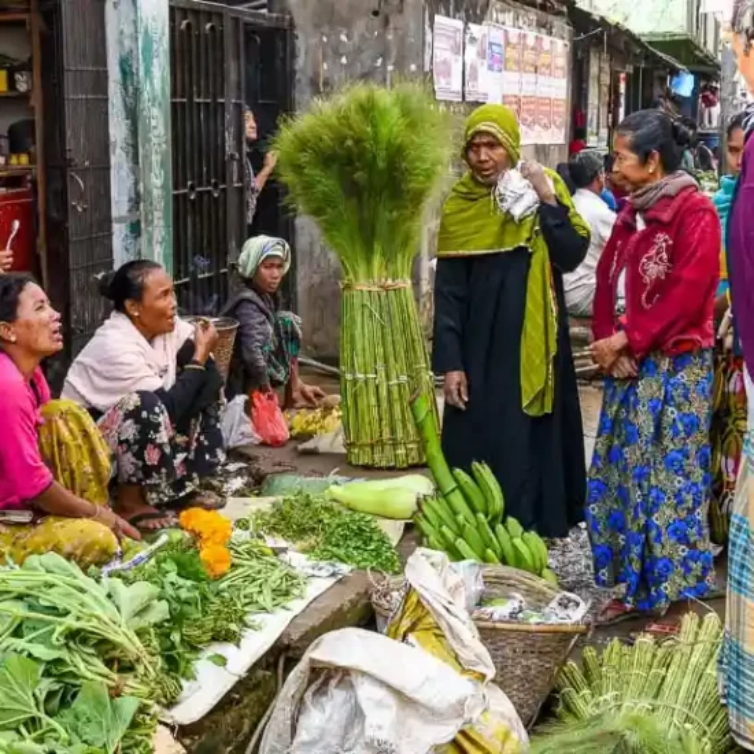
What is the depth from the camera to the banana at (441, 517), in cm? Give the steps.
Opposite edges: (428, 495), (458, 534)
Actual size across the view ~ 18.3 cm
Size in pixels = sqrt((458 - 428)**2 + (534 - 495)**2) = 49 px
Focal length ~ 1260 px
Distance from the camera = focal length * actual size / size in pixels = 1260 * 18.3 / 49 = 470.6 cm
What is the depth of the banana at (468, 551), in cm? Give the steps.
Opposite edges: (457, 538), (478, 561)
Actual size across the view ~ 11.3 cm
Size in pixels = sqrt((478 - 457)**2 + (561 - 538)**2) = 31 px
Distance from the camera = focal length * actual size / size in pixels = 1260 * 11.3 / 31 = 459.3 cm
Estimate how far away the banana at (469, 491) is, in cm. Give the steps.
Opposite edges: (455, 468), (484, 513)
Actual size across the view ~ 20.5 cm
Size in pixels = sqrt((484 - 455)**2 + (513 - 468)**2) = 54 px
Distance from the camera = focal length * actual size / size in pixels = 1260 * 20.5 / 54 = 478.3 cm
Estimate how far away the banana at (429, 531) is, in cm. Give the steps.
Opposite edges: (419, 512), (434, 549)
Actual size across the view ~ 14.7 cm
Size in pixels = sqrt((434 - 419)**2 + (549 - 512)**2) = 40 px
Distance from the camera = focal length * actual size / size in pixels = 1260 * 14.7 / 40 = 463.1 cm
